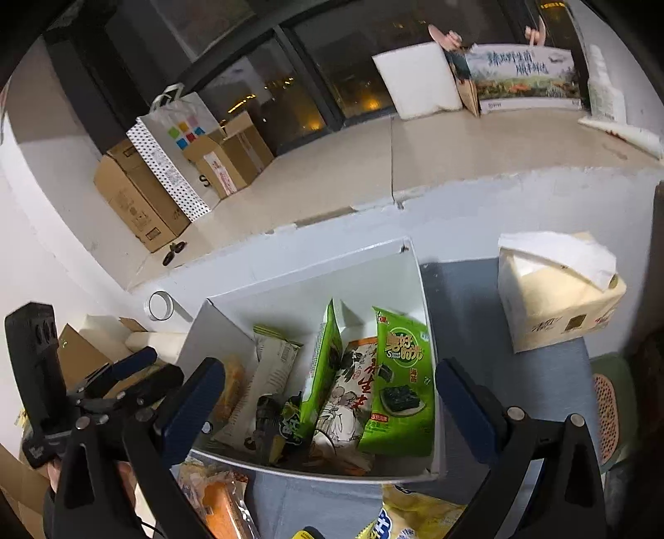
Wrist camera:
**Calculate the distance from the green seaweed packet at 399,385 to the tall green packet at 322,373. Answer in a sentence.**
The green seaweed packet at 399,385 and the tall green packet at 322,373 are 7.2 centimetres apart.

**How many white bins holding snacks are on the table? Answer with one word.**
One

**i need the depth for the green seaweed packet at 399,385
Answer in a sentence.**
The distance between the lens and the green seaweed packet at 399,385 is 20.0 centimetres.

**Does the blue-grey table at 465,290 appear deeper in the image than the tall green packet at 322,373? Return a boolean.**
true

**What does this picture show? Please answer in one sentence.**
A black gripper is held over a blue-grey table with a white bin of snack packets and a tissue pack on it, beside a windowsill holding boxes and a bag.

